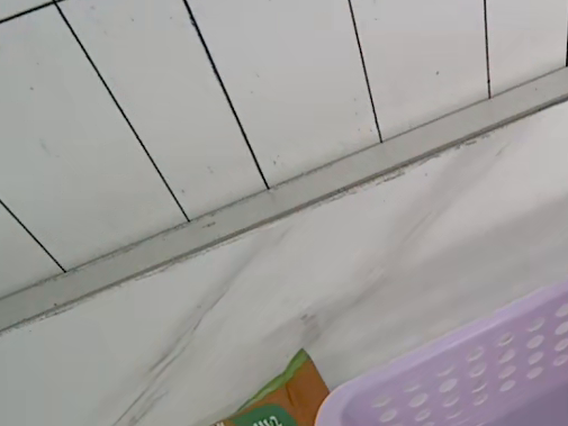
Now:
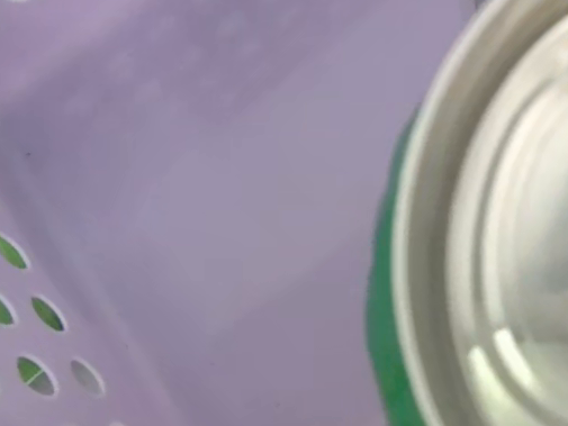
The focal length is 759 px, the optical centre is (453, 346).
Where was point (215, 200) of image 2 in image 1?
out of view
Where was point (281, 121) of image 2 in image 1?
out of view
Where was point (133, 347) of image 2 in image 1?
out of view
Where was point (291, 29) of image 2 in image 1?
out of view
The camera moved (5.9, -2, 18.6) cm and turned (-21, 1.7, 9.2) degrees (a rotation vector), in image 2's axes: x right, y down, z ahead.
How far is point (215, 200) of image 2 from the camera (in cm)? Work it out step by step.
In image 1: out of view, so can't triangulate
Depth by eye ≈ 16.5 cm
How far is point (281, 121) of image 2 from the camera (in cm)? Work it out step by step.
In image 1: out of view, so can't triangulate
Depth by eye ≈ 16.5 cm
